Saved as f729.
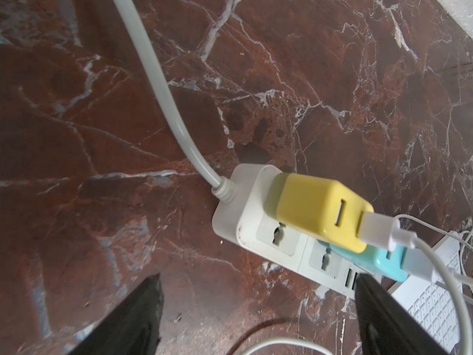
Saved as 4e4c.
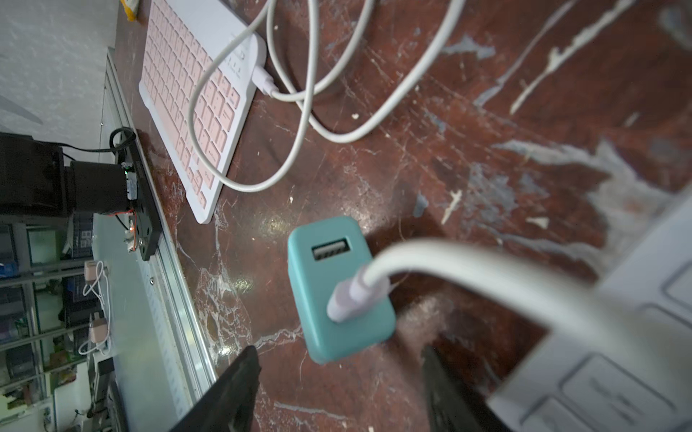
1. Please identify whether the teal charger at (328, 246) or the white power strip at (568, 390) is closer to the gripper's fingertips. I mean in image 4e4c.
teal charger
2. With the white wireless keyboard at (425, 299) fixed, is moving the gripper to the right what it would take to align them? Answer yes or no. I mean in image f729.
Yes.
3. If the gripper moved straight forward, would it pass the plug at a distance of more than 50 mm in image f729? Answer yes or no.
No.
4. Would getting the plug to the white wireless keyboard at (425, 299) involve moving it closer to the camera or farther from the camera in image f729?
farther
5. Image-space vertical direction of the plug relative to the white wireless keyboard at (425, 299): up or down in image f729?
up
